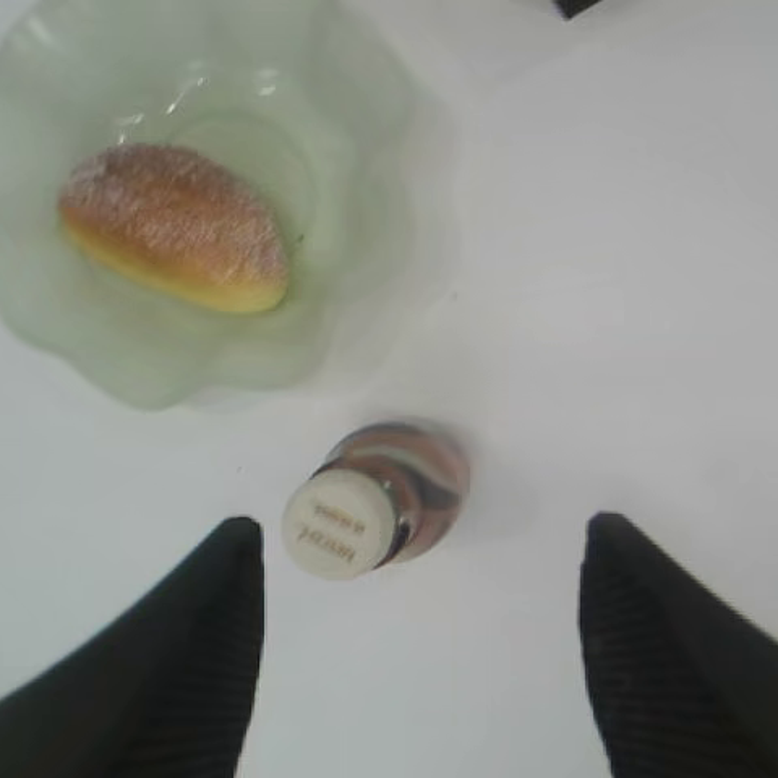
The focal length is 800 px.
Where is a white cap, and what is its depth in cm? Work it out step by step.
Position in the image: (337, 519)
Opposite edges: (287, 506), (391, 541)
Span in pixels = √((391 - 287)² + (541 - 506)²) = 110 px
Real span ≈ 3.2 cm
Depth = focal length × real span / span in pixels = 800 × 3.2 / 110 = 23.3 cm
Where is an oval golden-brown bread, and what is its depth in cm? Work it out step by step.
Position in the image: (162, 214)
Opposite edges: (74, 170), (287, 277)
Span in pixels = √((287 - 74)² + (277 - 170)²) = 238 px
Real span ≈ 10.7 cm
Depth = focal length × real span / span in pixels = 800 × 10.7 / 238 = 36.0 cm
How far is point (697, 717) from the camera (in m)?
0.077
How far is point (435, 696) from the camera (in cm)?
38.8
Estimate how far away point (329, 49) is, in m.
0.373
